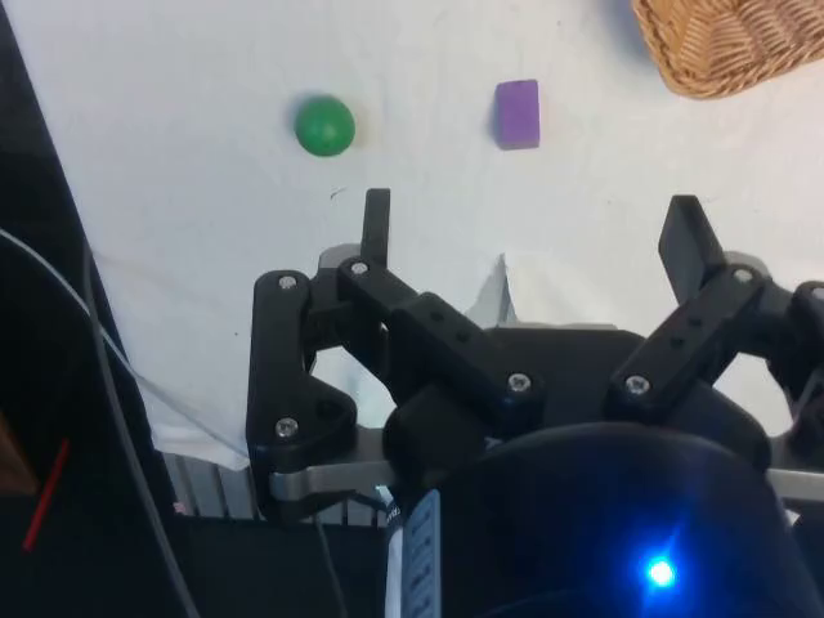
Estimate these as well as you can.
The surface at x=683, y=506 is 45 cm above the work surface.
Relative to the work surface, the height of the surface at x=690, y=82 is 6 cm.
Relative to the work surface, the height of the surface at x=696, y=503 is 45 cm.
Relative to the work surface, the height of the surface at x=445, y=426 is 43 cm.
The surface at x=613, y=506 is 45 cm above the work surface.
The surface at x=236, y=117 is 0 cm above the work surface.
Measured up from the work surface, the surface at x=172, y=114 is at 0 cm.
